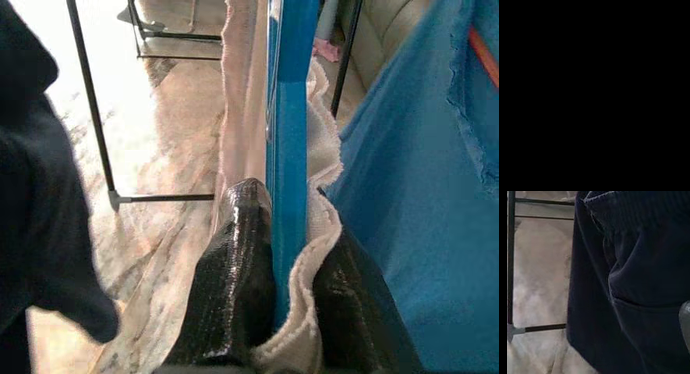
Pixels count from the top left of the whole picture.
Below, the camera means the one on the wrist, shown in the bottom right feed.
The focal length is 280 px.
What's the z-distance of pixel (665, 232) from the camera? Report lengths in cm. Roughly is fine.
The depth is 17 cm.
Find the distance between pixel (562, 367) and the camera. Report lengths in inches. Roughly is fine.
About 32 in from the camera.
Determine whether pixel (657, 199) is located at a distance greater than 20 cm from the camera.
no
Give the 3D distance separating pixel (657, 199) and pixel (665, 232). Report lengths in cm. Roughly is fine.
It comes to 2 cm.
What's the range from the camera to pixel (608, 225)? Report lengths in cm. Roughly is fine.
21 cm or so.
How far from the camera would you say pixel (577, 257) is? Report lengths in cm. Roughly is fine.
Approximately 32 cm.
